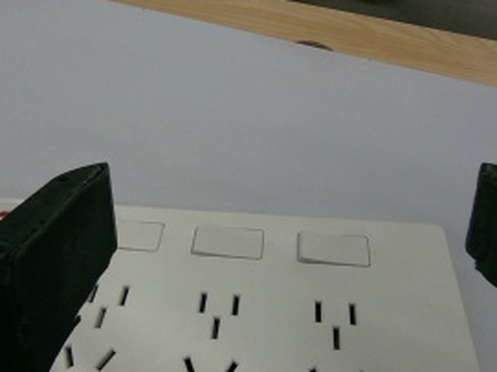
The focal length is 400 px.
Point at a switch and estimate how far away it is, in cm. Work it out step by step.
Position in the image: (331, 248)
Endpoints: (297, 246), (370, 251)
Size in the image = √((370 − 297)² + (251 − 246)²) = 73 px
Real size ≈ 3.0 cm
Depth = focal length × real size / size in the image = 400 × 3.0 / 73 = 16.4 cm
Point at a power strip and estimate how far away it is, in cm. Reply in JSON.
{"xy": [233, 292], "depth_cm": 15.5}
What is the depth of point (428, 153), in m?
0.23
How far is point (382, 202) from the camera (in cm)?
21.0
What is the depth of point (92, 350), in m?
0.14
